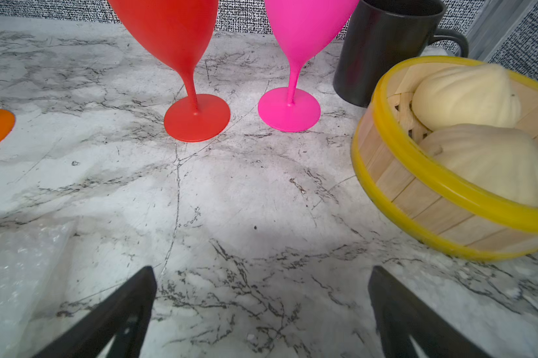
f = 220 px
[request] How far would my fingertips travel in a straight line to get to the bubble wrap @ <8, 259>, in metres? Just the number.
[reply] 0.20
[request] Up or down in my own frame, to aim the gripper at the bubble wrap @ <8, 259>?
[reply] down
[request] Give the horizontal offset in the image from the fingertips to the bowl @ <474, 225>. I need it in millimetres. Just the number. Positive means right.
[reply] +133
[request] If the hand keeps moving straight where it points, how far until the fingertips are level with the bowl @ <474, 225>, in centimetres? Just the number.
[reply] 4
